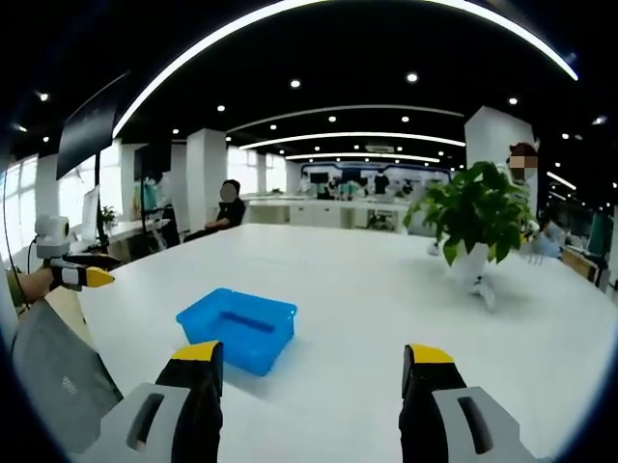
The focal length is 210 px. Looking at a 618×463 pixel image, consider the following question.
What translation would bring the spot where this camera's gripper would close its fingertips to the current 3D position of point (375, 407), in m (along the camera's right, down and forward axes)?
(0.071, 0.129, 0.052)

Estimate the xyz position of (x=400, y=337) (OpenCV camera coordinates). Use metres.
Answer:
(0.151, 0.155, 0.301)

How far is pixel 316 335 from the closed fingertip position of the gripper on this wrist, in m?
0.213

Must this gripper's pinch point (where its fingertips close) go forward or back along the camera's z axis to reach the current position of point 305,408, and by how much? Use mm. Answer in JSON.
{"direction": "forward", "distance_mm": 57}

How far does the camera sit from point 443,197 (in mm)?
459

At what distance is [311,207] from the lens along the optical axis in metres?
2.830

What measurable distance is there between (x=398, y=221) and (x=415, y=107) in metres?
2.359

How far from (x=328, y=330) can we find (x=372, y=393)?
0.146m

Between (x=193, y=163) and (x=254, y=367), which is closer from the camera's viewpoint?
(x=254, y=367)

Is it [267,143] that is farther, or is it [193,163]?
[267,143]

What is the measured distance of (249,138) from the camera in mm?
4724

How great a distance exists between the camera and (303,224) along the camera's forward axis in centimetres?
292.6

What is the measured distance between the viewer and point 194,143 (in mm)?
3341

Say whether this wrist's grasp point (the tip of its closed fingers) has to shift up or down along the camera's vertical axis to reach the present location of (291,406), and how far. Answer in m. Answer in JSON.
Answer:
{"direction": "down", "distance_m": 0.127}

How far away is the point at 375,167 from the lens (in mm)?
4876

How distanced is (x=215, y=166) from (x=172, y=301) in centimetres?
415.0

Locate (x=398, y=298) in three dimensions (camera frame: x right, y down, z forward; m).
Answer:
(0.196, 0.118, 0.424)

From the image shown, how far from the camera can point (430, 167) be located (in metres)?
4.326

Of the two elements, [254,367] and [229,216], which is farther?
[229,216]

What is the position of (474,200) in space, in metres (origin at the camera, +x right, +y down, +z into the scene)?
(0.376, -0.108, 0.352)

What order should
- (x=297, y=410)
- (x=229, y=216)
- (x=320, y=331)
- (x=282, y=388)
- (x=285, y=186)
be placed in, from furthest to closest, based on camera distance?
(x=285, y=186) > (x=229, y=216) > (x=320, y=331) > (x=282, y=388) > (x=297, y=410)

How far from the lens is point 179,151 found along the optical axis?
369.2cm

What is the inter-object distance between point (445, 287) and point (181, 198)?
506.2 cm

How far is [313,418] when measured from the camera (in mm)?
169

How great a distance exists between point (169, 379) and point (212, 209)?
4296 mm

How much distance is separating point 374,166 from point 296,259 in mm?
5006

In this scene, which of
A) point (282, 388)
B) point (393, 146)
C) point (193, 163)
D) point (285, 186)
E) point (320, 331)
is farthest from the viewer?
point (285, 186)
